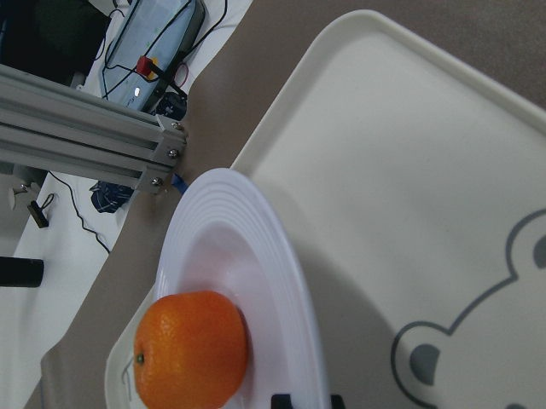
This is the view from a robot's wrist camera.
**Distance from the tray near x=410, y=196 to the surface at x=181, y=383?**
5.7 inches

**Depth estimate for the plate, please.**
5.8 inches

